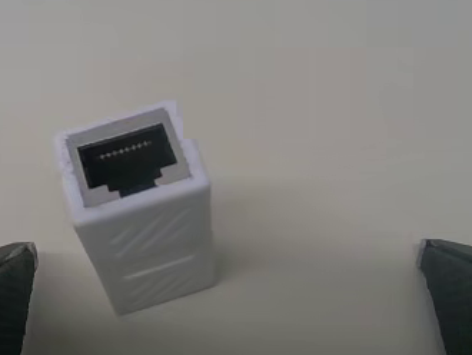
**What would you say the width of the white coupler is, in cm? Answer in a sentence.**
That'd be about 2 centimeters.

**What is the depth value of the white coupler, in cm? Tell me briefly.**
Looks like 8 centimeters.

